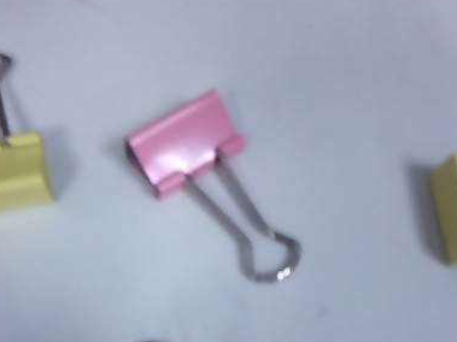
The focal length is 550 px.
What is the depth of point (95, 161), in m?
0.13
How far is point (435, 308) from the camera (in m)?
0.12
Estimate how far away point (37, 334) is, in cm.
11.1
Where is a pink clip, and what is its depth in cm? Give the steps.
Position in the image: (180, 146)
Edge pixels: (169, 113), (202, 173)
Apparent size = sqrt((202 - 169)^2 + (173 - 113)^2) = 68 px
Actual size: about 1.5 cm
Distance from the camera = focal length * actual size / apparent size = 550 * 1.5 / 68 = 12.1 cm
